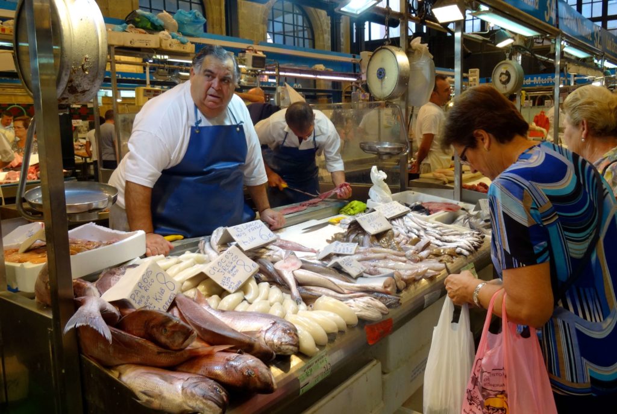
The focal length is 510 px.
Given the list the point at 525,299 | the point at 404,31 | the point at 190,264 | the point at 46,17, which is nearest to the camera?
the point at 46,17

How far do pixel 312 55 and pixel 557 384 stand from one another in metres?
11.6

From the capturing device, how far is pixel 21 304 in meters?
1.75

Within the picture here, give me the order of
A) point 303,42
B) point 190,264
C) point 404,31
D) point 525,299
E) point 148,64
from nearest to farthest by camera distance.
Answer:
point 525,299 → point 190,264 → point 404,31 → point 148,64 → point 303,42

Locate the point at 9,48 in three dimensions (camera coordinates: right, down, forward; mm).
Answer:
(-3446, -1829, 5875)

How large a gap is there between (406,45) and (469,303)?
136 inches

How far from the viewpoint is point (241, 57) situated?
666cm

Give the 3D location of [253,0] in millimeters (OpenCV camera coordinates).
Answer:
(-1704, -6439, 15906)

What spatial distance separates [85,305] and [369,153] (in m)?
4.04

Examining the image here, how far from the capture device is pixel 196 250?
2.90 meters

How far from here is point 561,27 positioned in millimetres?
7031

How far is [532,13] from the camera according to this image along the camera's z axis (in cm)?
583

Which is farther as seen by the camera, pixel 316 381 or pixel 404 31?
pixel 404 31

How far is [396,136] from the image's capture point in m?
4.99

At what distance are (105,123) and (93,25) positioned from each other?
25.0ft

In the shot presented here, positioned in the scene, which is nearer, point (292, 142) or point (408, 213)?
point (408, 213)

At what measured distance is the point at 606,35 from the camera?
36.0 feet

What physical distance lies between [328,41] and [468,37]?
1333 centimetres

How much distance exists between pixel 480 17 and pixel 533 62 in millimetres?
13381

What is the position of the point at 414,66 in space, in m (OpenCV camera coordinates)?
(1.11, -1.46, 5.30)

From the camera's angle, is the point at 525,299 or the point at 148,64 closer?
the point at 525,299

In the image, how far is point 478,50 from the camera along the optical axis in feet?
59.2

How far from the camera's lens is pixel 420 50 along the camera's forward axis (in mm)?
5266
